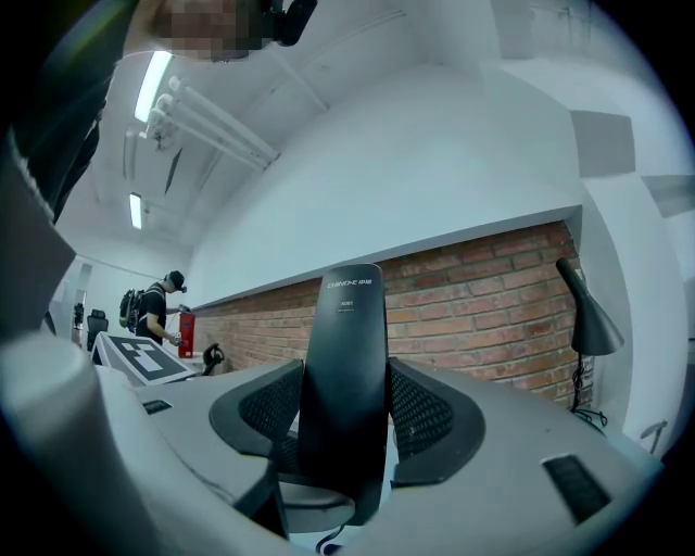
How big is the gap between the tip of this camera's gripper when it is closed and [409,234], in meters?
0.506

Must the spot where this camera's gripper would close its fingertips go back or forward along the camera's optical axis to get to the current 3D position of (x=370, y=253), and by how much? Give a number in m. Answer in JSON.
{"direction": "forward", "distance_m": 0.479}

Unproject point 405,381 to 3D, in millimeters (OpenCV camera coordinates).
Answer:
(33, 60, 83)

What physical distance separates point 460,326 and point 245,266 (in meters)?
1.314

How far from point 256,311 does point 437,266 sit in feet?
4.001

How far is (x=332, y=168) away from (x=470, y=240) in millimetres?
775

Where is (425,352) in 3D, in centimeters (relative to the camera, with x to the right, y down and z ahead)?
(27.8, 27.4, 53.3)

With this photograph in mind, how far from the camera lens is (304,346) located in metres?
0.829

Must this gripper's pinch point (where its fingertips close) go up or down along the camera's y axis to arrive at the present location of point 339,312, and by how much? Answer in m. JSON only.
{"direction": "up", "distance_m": 0.028}

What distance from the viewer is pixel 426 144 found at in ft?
1.813

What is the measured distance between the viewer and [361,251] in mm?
606

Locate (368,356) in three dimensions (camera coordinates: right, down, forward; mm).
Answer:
(13, 52, 101)

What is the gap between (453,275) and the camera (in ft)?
1.777

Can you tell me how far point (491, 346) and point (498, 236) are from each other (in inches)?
15.56

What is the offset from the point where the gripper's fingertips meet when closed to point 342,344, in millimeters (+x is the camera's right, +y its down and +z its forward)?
(3, -8, -2)

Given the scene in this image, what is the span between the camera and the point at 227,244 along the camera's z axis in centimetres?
145.1

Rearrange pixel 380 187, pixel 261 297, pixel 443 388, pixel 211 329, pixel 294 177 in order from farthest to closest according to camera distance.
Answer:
pixel 211 329 → pixel 261 297 → pixel 294 177 → pixel 380 187 → pixel 443 388

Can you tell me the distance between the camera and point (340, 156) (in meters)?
0.816

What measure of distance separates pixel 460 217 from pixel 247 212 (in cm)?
164.2

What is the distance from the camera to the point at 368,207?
63.3 cm

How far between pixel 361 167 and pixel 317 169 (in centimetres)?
33.8

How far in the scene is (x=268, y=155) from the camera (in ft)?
4.441

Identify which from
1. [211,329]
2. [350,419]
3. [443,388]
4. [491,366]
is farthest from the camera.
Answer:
[211,329]

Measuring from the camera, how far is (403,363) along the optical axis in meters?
0.096

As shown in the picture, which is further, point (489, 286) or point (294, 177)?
point (294, 177)

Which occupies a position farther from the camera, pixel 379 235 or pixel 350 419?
pixel 379 235
